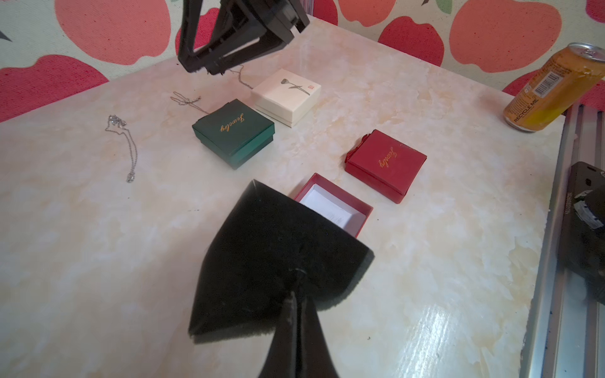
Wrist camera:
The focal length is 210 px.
(1) Planning a pinch grasp on the red jewelry box at (381, 162): how wide is it?
Solution: 8.7 centimetres
(2) Find the distance between the red jewelry box at (381, 162) and the white box at (286, 95).
Solution: 18.2 centimetres
